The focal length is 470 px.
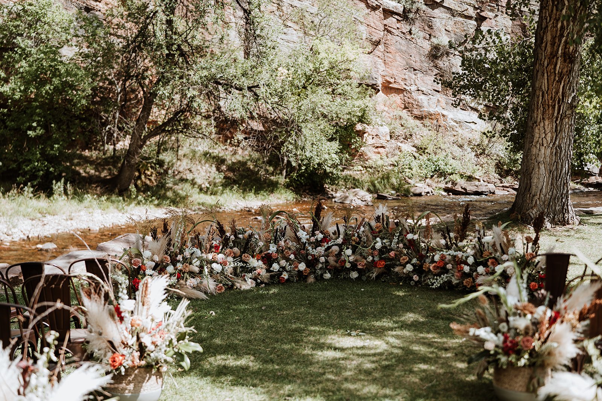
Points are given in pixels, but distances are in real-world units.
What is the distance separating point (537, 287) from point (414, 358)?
176 cm

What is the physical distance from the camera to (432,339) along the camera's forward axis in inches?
165

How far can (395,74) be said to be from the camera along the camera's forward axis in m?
28.7

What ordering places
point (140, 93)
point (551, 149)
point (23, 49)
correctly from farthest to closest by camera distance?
1. point (140, 93)
2. point (23, 49)
3. point (551, 149)

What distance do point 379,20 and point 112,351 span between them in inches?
1136

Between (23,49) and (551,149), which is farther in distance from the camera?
(23,49)

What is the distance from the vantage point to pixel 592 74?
8664mm

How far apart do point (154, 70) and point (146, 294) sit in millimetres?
13403

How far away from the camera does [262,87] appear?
14.3 m

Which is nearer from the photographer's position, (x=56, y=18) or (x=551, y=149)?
(x=551, y=149)

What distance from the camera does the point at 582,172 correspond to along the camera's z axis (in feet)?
41.7

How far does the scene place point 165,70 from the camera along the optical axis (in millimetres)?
13672

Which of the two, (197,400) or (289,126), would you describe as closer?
(197,400)

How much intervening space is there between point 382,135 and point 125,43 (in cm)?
1454

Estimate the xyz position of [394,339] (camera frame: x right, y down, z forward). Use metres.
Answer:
(0.85, 1.26, 4.27)

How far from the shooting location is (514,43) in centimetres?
1220

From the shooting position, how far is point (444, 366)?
3646 millimetres

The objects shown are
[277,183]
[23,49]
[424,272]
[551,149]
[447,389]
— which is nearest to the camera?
[447,389]

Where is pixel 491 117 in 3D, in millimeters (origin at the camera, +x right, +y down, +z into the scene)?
(5314, -2325, 13094)

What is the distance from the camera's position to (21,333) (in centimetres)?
289

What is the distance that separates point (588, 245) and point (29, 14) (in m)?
15.7

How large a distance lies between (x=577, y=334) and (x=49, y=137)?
1618 cm

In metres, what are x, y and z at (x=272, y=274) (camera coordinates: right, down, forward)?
(-0.39, 1.02, 6.54)
